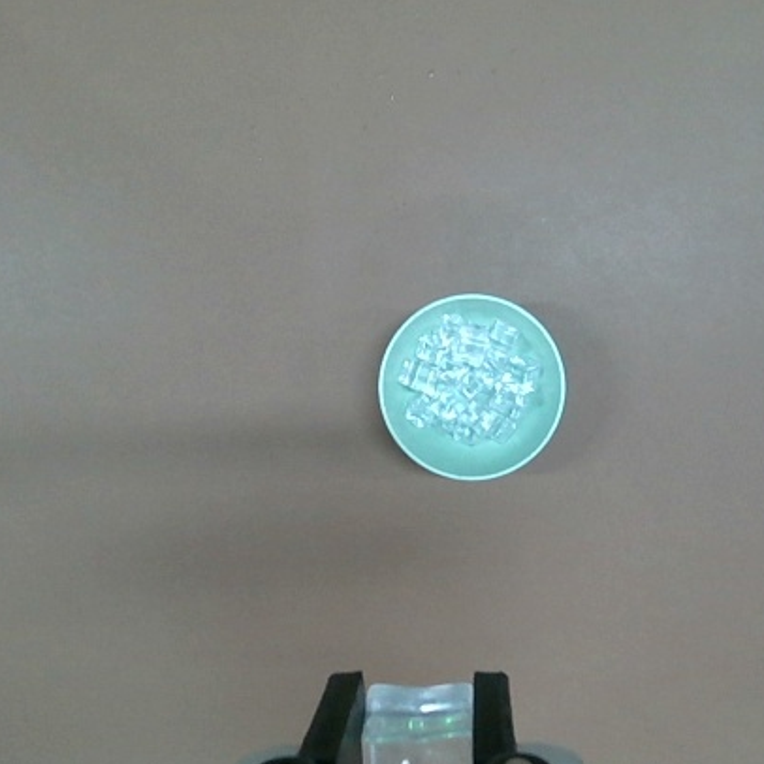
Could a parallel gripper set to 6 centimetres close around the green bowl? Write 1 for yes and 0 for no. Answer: 0
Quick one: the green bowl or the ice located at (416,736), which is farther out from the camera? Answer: the green bowl
